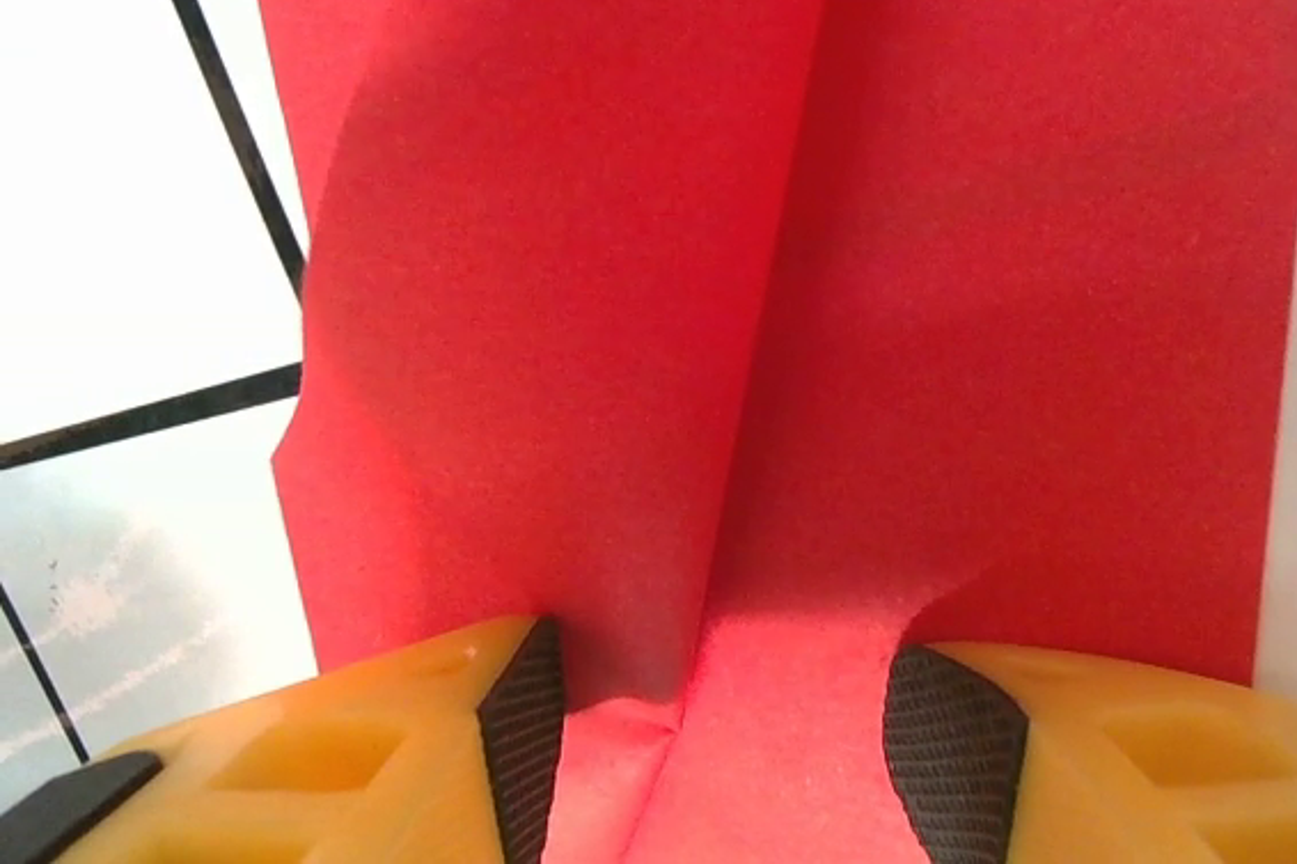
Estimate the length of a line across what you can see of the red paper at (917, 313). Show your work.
Physical span ≈ 8.5 cm
Endpoints: (308, 313), (1284, 313)
Span in pixels = 1284 - 308 = 976 px
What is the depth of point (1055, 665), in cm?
7.5
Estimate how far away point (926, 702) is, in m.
0.080
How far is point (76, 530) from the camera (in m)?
0.123
